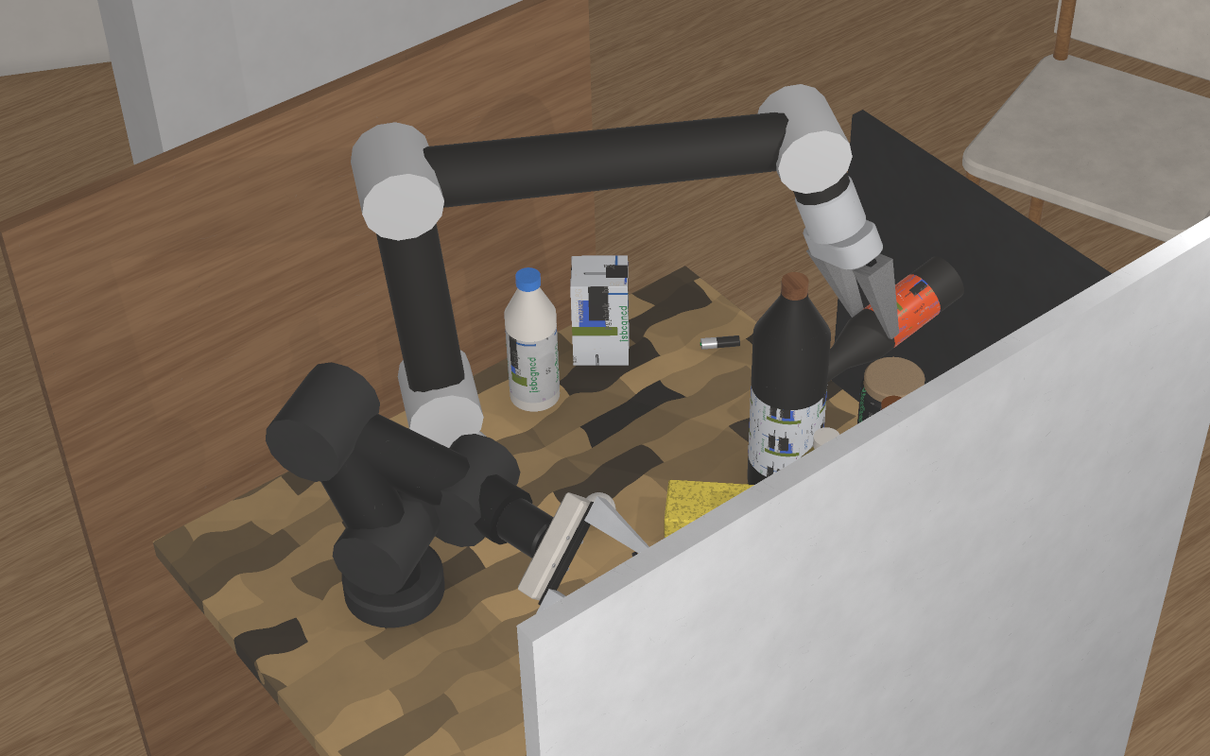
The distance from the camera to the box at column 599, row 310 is 2.52m.
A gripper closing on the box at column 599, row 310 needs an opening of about 0.07m.
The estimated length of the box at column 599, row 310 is 0.14m.
